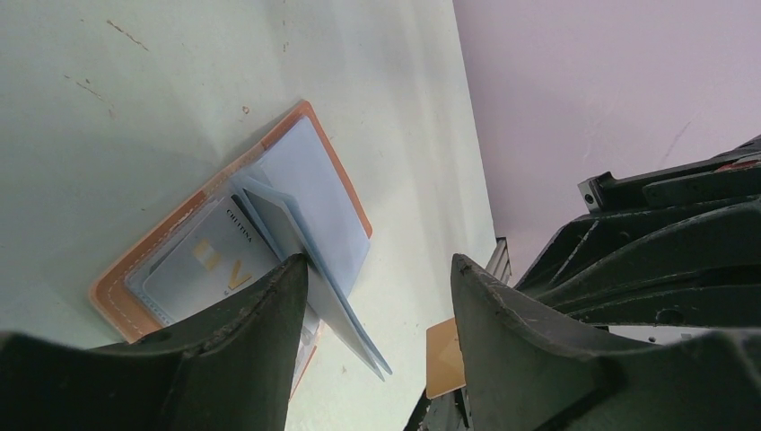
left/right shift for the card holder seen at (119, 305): Left 9 cm.
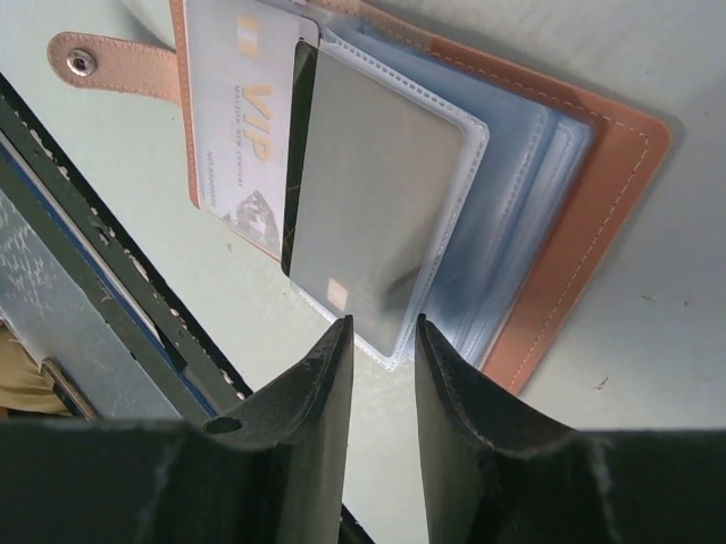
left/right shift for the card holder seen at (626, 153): Right 5 cm.
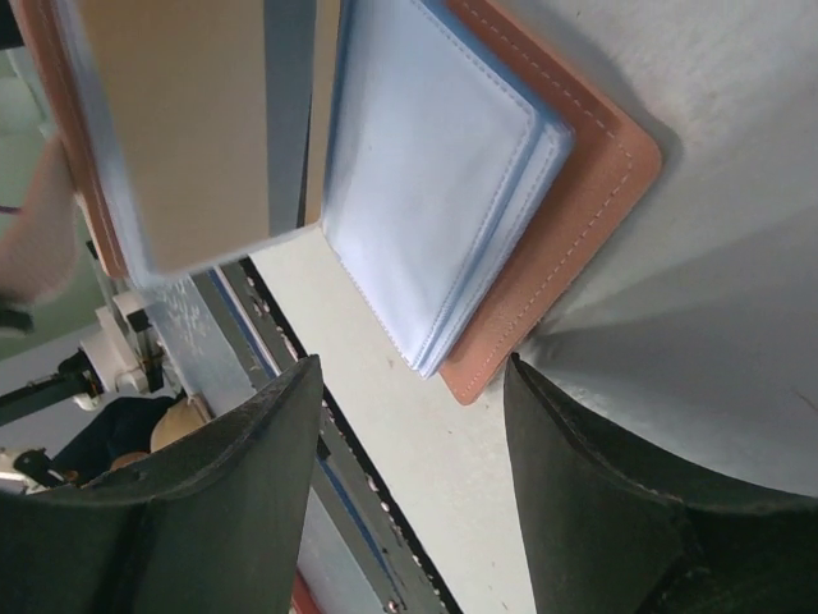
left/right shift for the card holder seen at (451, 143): Right 1 cm.
